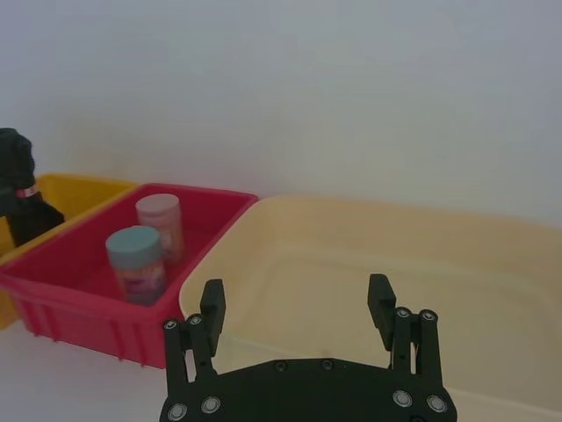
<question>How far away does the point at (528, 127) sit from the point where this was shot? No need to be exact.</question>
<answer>0.35 m</answer>
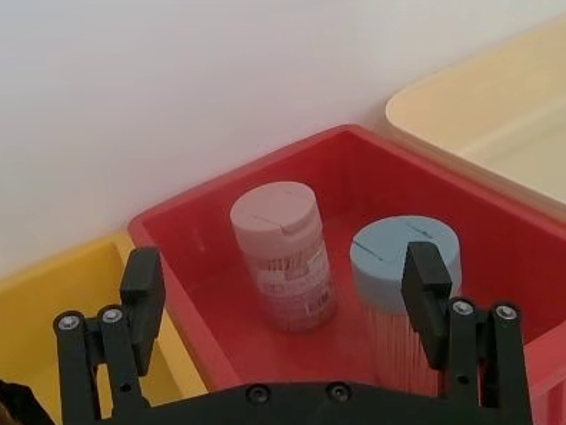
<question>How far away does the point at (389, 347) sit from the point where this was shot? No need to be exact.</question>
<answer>0.28 m</answer>
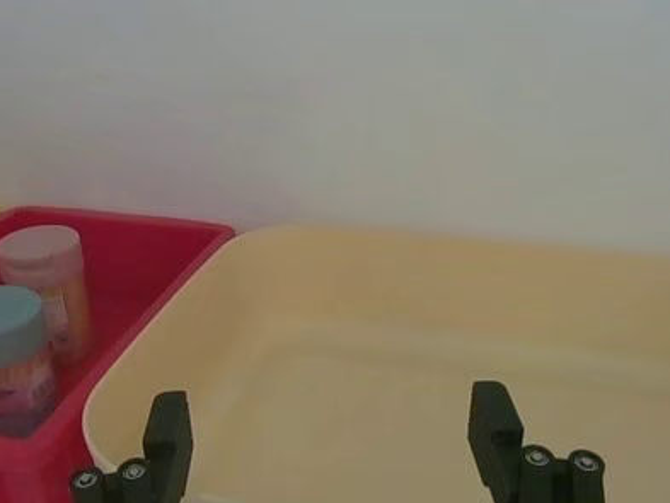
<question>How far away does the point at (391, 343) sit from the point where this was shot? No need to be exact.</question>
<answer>0.46 m</answer>
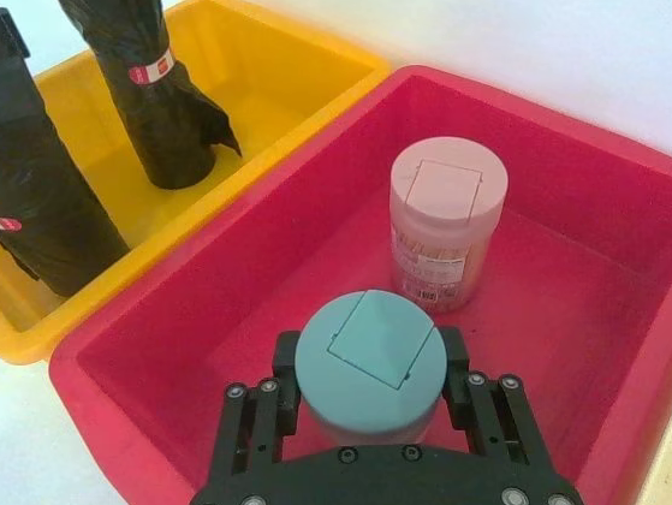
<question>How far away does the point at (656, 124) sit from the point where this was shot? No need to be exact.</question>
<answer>0.22 m</answer>
